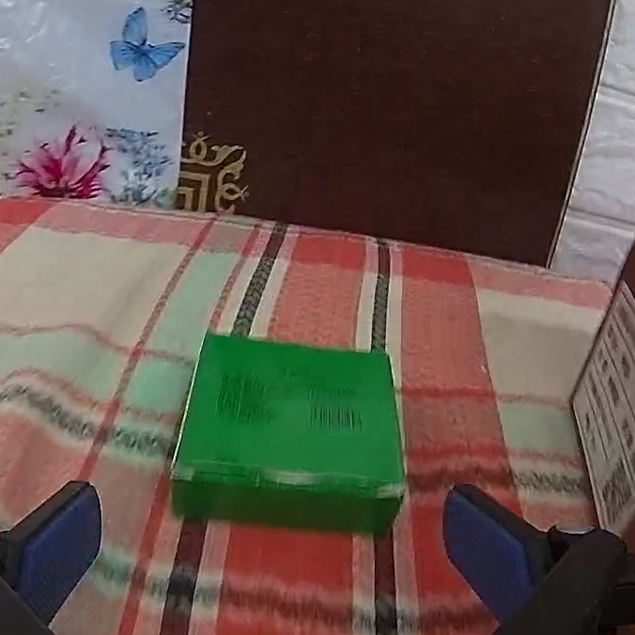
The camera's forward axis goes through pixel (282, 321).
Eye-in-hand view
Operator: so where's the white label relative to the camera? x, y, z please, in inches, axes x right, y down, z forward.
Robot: (3.8, 0.9, 6.8)
